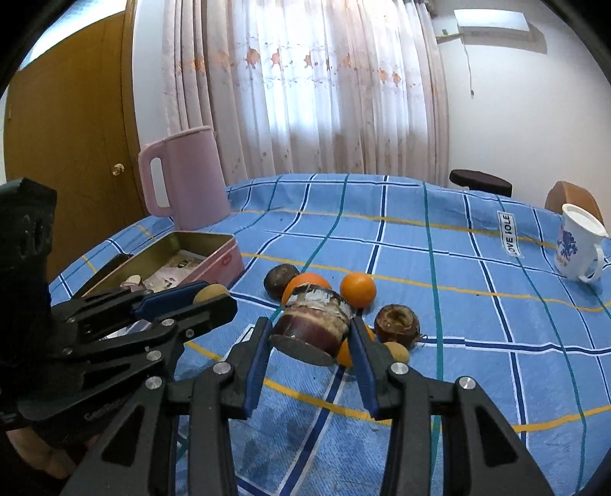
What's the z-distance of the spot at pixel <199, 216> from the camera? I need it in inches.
Close to 18 in.
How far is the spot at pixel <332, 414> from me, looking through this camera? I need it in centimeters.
Its depth is about 13 cm.
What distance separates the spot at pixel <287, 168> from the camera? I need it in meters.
1.20 m from the camera.
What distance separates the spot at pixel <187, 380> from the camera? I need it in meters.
0.07 m or so.
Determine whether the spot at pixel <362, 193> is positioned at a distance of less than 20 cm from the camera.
nope
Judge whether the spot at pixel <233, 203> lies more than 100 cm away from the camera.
nope
